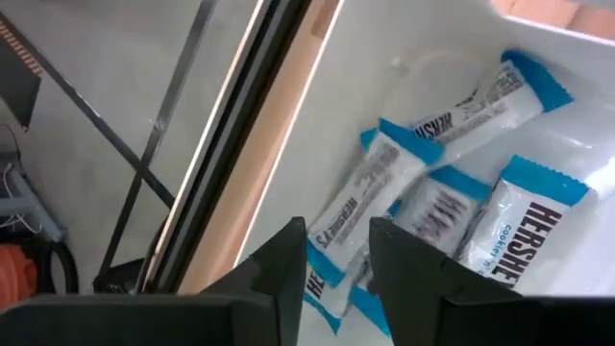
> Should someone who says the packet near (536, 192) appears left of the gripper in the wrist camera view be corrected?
Yes
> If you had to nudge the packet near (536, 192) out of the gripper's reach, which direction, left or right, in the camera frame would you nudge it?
Right
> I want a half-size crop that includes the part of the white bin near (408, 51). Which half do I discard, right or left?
Left
